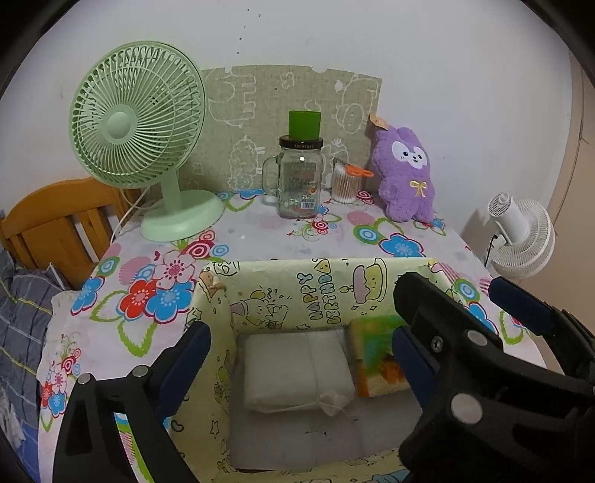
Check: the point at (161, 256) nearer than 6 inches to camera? No.
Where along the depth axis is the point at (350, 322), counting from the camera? 8.1 inches.
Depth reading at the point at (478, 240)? 28.2 inches.
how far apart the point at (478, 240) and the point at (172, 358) 39.7 inches.
